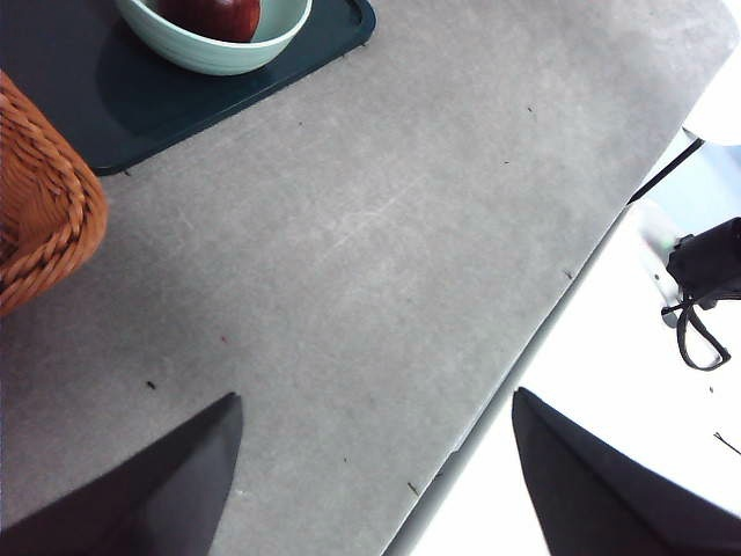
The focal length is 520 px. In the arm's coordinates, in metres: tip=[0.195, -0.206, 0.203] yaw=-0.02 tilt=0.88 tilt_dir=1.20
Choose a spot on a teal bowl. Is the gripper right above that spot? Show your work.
Teal bowl: pixel (221, 43)
Spot straight below the gripper: (251, 478)
Gap right in the picture ≈ -0.049 m
Gap up in the picture ≈ 0.219 m
Picture right, in the arm's axes = (cos(yaw), sin(yaw)) = (cos(-0.02), sin(-0.02)) = (1.000, -0.020)
Picture up, in the arm's axes = (-sin(yaw), cos(yaw)) = (0.020, 1.000)
Move = gap right × picture right + gap up × picture up = -0.049 × (1.000, -0.020) + 0.219 × (0.020, 1.000) = (-0.045, 0.220) m
Goal = tip + move = (0.195, -0.206) + (-0.045, 0.220) = (0.150, 0.014) m
Length of the move = √((-0.045)² + 0.220²) = 0.225 m
Lined up (within 0.02 m)? 0.225 ≥ 0.02, so no
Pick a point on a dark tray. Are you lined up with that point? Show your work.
Dark tray: pixel (152, 97)
Spot straight below the gripper: (251, 478)
Gap right in the picture ≈ -0.083 m
Gap up in the picture ≈ 0.213 m
Picture right, in the arm's axes = (cos(yaw), sin(yaw)) = (cos(-0.02), sin(-0.02)) = (1.000, -0.020)
Picture up, in the arm's axes = (-sin(yaw), cos(yaw)) = (0.020, 1.000)
Move = gap right × picture right + gap up × picture up = -0.083 × (1.000, -0.020) + 0.213 × (0.020, 1.000) = (-0.079, 0.215) m
Goal = tip + move = (0.195, -0.206) + (-0.079, 0.215) = (0.116, 0.009) m
Length of the move = √((-0.079)² + 0.215²) = 0.229 m
Lined up (within 0.02 m)? 0.229 ≥ 0.02, so no
